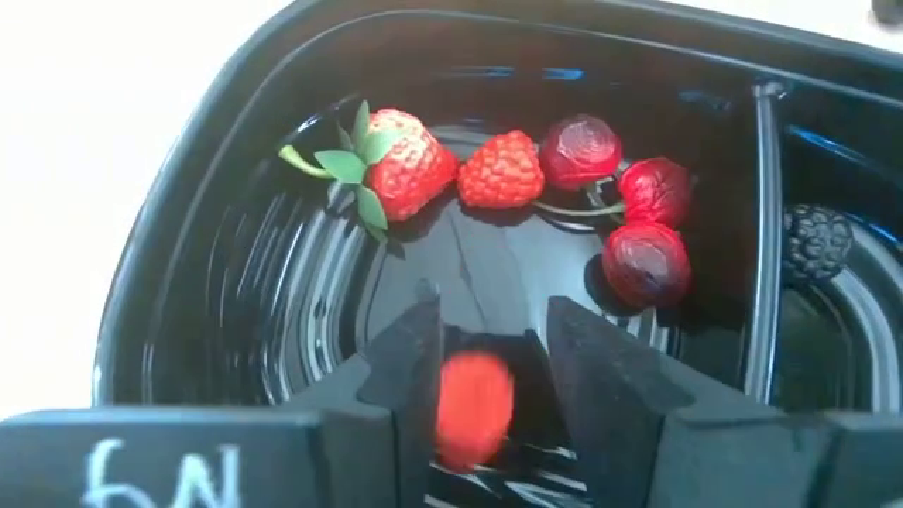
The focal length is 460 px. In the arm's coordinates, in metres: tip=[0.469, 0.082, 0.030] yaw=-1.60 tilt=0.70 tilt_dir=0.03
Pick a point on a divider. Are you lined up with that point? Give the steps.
Divider: at (766, 297)
Spot straight below the gripper: (492, 351)
Error right in the picture ~ 0.067 m
Error up in the picture ~ 0.009 m
Picture right, in the arm's axes = (cos(yaw), sin(yaw)) = (cos(-1.60), sin(-1.60)) = (-0.029, -1.000)
Picture up, in the arm's axes = (-sin(yaw), cos(yaw)) = (1.000, -0.029)
Move = error right * picture right + error up * picture up = 0.067 * (-0.029, -1.000) + 0.009 * (1.000, -0.029) = (0.007, -0.067) m
New position = tip + move = (0.469, 0.082) + (0.007, -0.067) = (0.476, 0.015) m
Length of the move = sqrt(0.007**2 + (-0.067)**2) = 0.067 m
Lined up (within 0.02 m)? 0.067 >= 0.02, so no
